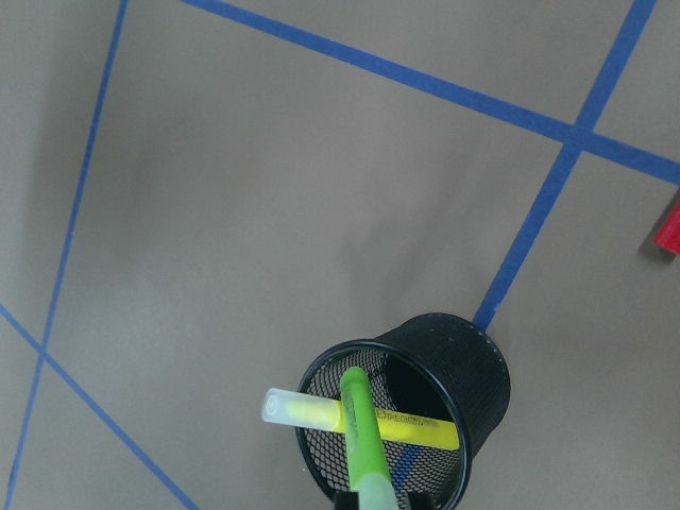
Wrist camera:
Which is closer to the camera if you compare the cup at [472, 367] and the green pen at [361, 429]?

green pen

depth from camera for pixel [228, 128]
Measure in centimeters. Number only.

38.4

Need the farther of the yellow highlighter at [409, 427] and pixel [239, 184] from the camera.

pixel [239, 184]

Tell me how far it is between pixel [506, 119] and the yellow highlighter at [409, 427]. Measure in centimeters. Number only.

17.7

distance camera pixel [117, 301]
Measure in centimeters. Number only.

46.9

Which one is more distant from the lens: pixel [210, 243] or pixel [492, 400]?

pixel [210, 243]

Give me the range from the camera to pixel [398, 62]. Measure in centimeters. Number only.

30.9

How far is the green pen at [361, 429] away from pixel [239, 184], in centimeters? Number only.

23.7

